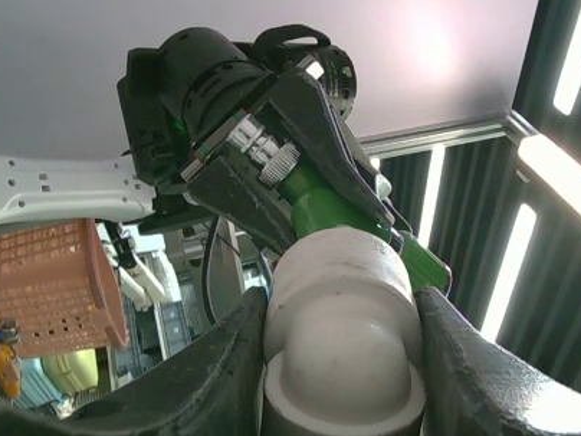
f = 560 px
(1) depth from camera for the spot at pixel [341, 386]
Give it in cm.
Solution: In camera coordinates, the spot at pixel [341, 386] has a depth of 10.9 centimetres.
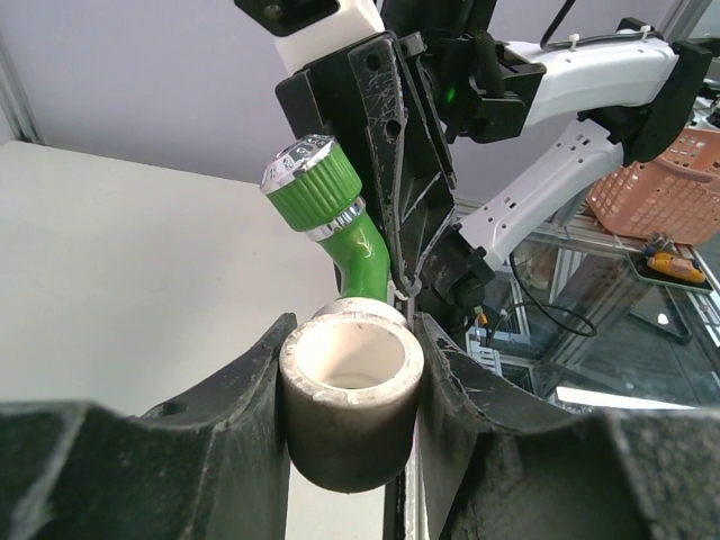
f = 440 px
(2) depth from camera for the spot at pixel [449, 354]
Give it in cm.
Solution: In camera coordinates, the spot at pixel [449, 354] has a depth of 10.7 centimetres.
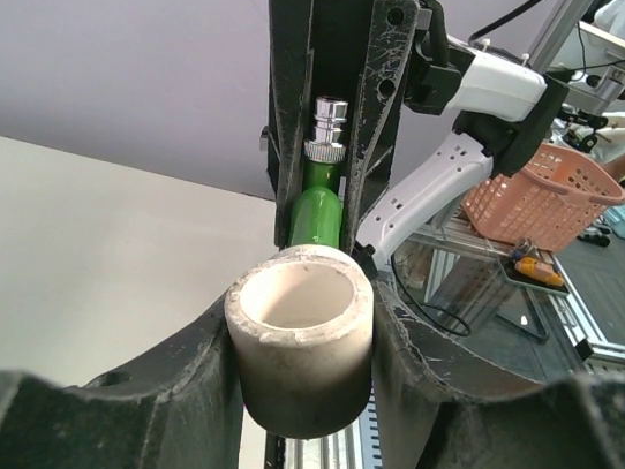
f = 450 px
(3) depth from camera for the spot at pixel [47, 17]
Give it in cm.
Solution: In camera coordinates, the spot at pixel [47, 17] has a depth of 67.0 centimetres.
